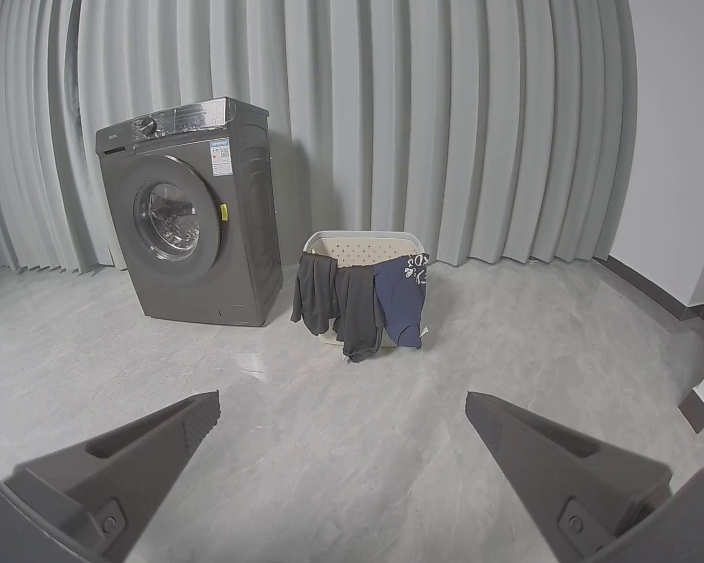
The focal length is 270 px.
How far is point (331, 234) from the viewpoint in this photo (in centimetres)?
99.3

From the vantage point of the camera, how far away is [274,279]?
116.9 centimetres

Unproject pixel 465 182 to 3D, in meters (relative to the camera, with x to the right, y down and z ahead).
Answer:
(0.591, -0.504, 1.265)

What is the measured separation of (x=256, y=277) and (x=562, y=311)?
1379 mm

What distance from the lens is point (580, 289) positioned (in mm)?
1247

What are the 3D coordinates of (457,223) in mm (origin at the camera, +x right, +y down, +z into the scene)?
(576, -309, 1380)

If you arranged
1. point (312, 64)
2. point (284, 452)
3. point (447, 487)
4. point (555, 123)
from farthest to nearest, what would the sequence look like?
1. point (555, 123)
2. point (312, 64)
3. point (284, 452)
4. point (447, 487)

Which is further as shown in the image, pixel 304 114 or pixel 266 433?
pixel 304 114

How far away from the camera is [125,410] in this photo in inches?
24.46

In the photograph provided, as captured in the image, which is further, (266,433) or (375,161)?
(375,161)

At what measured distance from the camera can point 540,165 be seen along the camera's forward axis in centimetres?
121.3

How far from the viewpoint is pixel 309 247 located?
90.1 centimetres

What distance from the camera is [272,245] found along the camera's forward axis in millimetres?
1125

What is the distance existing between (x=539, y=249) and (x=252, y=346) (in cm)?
171.1

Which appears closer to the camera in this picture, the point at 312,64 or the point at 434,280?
the point at 312,64

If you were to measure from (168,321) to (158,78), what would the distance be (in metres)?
1.24

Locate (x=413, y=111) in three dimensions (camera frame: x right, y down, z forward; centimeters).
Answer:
(31.5, -83.5, 115.5)

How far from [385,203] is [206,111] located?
3.051 ft

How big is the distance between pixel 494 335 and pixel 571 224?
1.11 metres

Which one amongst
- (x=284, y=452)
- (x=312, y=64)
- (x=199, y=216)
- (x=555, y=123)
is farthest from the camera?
(x=555, y=123)

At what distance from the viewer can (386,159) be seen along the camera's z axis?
1.23 meters

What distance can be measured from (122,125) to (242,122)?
1.463 feet

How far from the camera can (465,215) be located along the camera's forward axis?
52.64 inches
